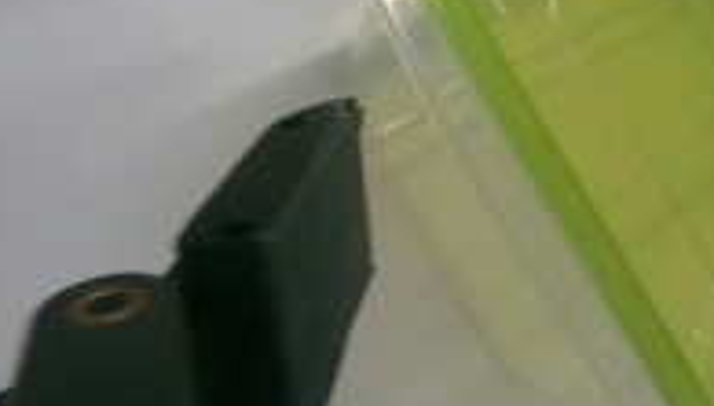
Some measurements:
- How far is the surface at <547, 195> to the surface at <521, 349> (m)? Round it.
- approx. 0.05 m
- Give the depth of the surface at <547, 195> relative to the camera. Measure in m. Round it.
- approx. 0.11 m
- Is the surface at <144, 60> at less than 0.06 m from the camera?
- nope
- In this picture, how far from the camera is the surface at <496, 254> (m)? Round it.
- approx. 0.15 m
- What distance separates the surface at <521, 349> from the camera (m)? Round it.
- approx. 0.15 m
